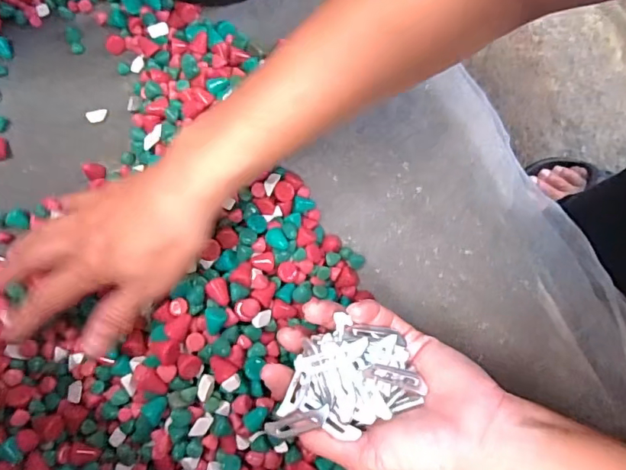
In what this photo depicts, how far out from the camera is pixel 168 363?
11.08 inches

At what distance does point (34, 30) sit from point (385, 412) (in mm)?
390

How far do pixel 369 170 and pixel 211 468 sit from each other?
0.728 feet

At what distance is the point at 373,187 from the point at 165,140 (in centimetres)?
15.3

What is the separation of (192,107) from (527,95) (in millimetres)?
372

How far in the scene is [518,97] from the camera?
52.6 centimetres

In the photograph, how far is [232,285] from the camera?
1.006 feet

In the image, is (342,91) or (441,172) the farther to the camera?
(441,172)

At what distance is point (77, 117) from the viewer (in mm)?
372

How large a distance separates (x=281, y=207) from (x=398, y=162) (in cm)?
9.1

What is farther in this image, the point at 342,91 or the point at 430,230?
the point at 430,230

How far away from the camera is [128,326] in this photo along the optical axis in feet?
0.908

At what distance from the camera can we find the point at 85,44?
388 millimetres

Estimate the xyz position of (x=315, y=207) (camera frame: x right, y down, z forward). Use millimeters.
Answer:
(2, -20, 353)

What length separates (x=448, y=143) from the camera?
1.168 ft

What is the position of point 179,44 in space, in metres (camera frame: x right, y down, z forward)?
(-0.103, -0.148, 0.375)

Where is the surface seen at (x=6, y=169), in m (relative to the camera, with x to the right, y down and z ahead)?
(-0.231, -0.049, 0.365)

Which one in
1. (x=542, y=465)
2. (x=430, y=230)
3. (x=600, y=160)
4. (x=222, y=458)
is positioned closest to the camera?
(x=542, y=465)

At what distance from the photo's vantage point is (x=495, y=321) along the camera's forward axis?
338 millimetres

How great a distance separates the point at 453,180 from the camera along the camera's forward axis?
13.90 inches

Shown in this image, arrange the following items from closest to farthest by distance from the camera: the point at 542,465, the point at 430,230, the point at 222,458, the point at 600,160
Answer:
the point at 542,465, the point at 222,458, the point at 430,230, the point at 600,160

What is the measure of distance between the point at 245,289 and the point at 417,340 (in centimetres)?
11.1

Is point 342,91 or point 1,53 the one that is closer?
point 342,91
